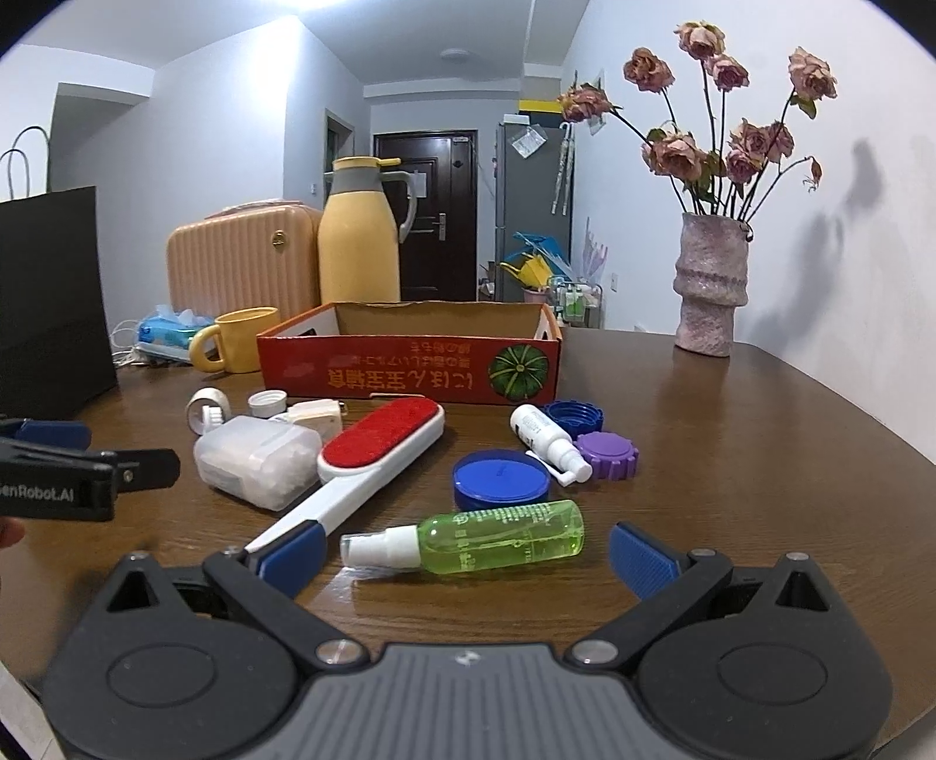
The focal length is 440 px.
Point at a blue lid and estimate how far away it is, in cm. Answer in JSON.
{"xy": [492, 479], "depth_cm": 28.6}
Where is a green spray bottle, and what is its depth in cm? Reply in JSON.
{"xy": [485, 539], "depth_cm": 21.6}
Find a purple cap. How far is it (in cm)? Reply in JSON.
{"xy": [612, 455], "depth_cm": 31.1}
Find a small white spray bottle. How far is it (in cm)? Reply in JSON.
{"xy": [550, 444], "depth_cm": 31.8}
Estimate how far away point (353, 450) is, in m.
0.293
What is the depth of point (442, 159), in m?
4.143
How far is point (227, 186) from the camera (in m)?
2.374
